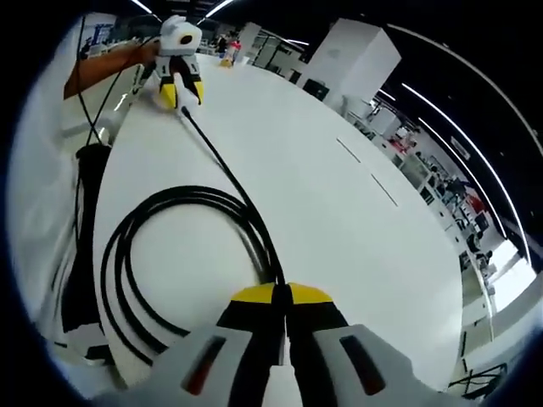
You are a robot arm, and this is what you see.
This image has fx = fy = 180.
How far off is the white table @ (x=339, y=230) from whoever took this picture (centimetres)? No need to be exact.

23

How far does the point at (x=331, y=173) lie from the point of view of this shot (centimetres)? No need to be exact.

33

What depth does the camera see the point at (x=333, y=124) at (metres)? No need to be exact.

0.74

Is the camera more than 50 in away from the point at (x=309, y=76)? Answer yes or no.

yes

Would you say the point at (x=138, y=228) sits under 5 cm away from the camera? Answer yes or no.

no

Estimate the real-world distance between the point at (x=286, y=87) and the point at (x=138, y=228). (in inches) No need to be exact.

46

